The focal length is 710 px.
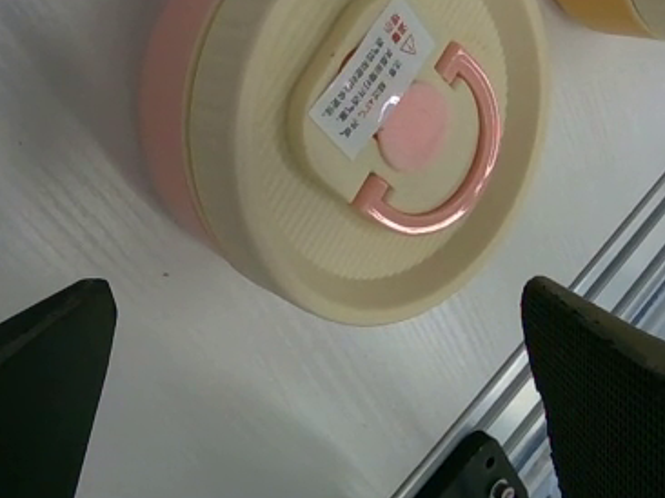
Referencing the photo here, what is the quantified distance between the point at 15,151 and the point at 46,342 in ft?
0.327

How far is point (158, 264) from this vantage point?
23.2 centimetres

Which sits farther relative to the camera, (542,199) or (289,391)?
(542,199)

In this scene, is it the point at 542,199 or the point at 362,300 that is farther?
the point at 542,199

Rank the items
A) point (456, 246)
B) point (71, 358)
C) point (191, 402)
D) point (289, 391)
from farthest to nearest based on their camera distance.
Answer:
point (289, 391) → point (191, 402) → point (456, 246) → point (71, 358)

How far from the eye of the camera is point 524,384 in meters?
0.381

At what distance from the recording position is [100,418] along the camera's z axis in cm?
23.6

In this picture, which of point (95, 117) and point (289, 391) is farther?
point (289, 391)

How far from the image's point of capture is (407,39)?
18.3 centimetres

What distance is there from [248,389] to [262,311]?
0.031m

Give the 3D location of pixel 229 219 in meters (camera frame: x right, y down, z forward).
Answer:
(-0.025, -0.007, 0.173)

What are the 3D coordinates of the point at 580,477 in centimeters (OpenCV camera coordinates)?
(4.1, 3.7, 12.0)

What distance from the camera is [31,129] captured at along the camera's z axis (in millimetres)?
195

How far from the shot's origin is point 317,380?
11.45 inches

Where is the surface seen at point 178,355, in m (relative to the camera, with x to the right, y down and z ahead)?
(-0.053, 0.037, 0.247)

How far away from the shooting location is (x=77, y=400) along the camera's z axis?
0.128 meters

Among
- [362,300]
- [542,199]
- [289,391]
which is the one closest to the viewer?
[362,300]

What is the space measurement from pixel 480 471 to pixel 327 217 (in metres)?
0.224

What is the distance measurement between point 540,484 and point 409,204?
274mm

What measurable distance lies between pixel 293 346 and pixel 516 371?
0.148 m

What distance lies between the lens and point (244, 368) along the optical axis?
0.874ft

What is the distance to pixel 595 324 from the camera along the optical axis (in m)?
0.115

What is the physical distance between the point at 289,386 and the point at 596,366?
18.4 centimetres
